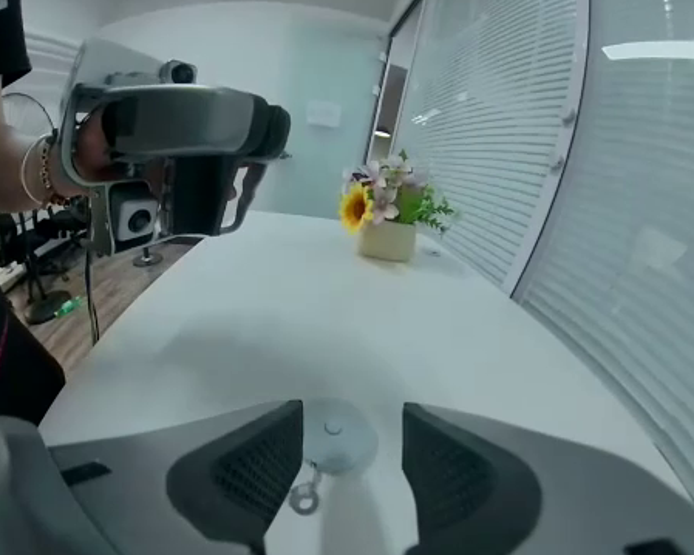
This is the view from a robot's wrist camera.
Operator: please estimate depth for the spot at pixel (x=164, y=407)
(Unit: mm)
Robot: about 125 millimeters
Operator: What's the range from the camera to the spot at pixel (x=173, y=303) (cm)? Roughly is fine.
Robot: about 23 centimeters
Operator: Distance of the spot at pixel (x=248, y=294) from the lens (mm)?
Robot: about 270 millimeters
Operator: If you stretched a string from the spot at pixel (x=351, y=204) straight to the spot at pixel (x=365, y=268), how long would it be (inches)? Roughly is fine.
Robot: about 5 inches
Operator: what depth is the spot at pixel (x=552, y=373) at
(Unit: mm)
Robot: about 220 millimeters
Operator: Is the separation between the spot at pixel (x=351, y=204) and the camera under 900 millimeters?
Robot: yes
